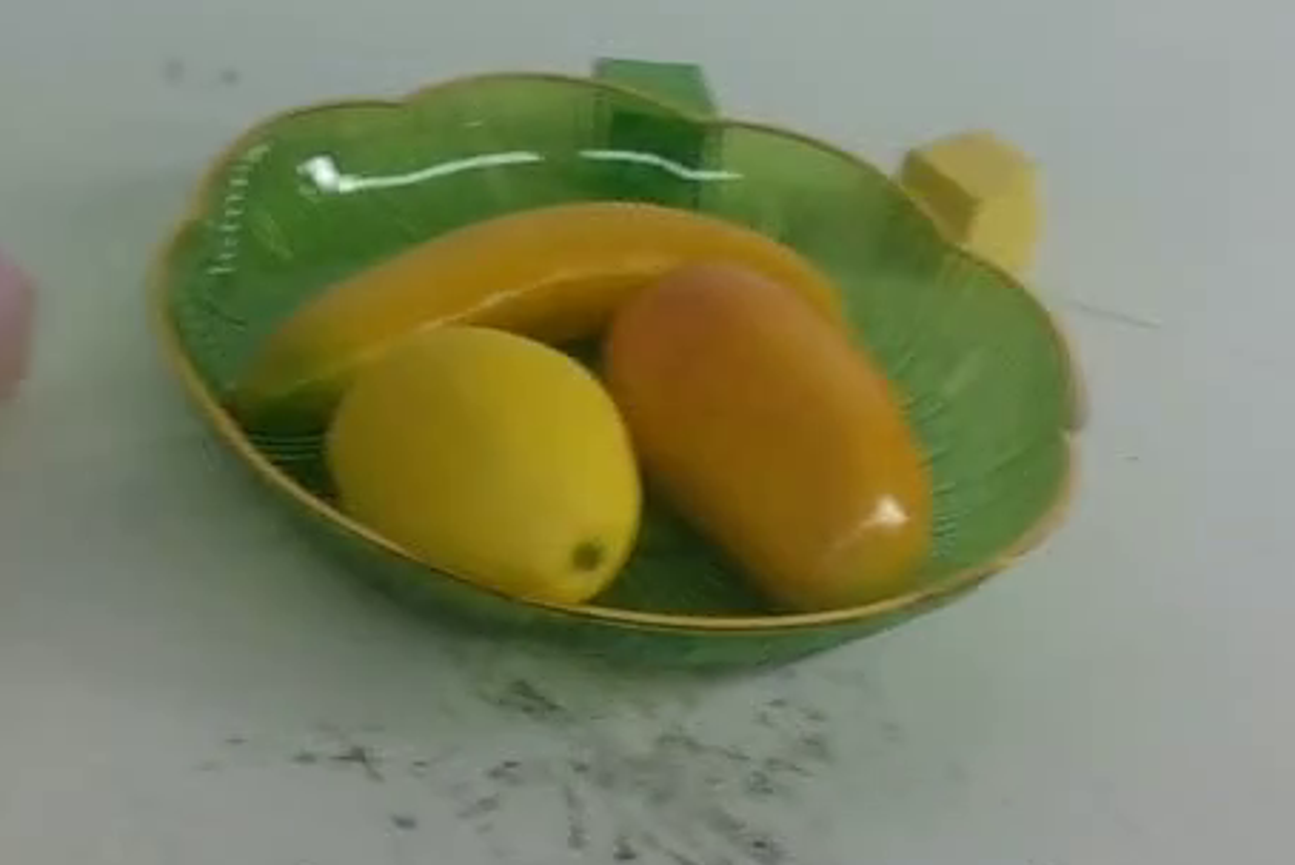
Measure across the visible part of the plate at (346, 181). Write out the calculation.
Actual size: about 24.2 cm
Opposite edges: (154, 258), (1070, 487)
Size in pixels = sqrt((1070 - 154)^2 + (487 - 258)^2) = 944 px
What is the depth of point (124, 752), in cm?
55.9
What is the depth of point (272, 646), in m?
0.598
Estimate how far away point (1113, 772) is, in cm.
63.1
